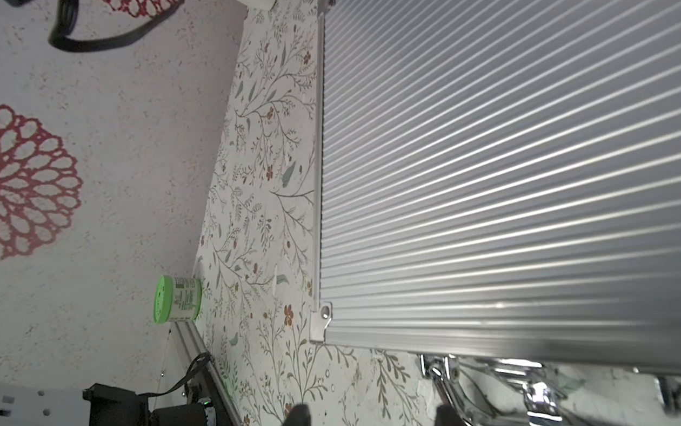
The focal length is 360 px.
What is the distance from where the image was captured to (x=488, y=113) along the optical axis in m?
0.124

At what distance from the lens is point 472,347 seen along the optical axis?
11.5cm

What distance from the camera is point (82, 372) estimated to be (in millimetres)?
675

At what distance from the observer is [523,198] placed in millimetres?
108

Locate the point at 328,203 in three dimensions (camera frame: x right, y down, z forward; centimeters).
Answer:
(-0.5, -0.5, 20.1)

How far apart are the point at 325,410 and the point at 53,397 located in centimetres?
24.4

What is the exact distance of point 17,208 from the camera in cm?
58.5

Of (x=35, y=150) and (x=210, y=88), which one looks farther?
(x=210, y=88)

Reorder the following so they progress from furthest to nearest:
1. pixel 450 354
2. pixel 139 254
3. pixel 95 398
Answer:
pixel 139 254, pixel 95 398, pixel 450 354

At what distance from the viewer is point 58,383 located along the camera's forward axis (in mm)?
660

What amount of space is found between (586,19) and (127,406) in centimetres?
46.7

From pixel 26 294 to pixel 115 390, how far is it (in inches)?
13.72

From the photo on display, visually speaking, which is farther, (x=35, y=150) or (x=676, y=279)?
(x=35, y=150)

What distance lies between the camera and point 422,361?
206 millimetres

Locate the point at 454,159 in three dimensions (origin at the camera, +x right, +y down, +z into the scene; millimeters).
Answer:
(43, -18, 133)

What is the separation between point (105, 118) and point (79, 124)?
0.035m

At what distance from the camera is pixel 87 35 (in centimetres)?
58.8

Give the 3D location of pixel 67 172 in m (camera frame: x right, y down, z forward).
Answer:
(-0.422, -0.057, 0.609)

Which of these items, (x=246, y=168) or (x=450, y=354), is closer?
(x=450, y=354)

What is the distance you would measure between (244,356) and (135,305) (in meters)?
0.382

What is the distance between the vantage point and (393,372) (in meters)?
0.227

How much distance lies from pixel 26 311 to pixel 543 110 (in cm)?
77.2

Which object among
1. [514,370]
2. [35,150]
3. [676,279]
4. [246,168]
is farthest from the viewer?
[35,150]
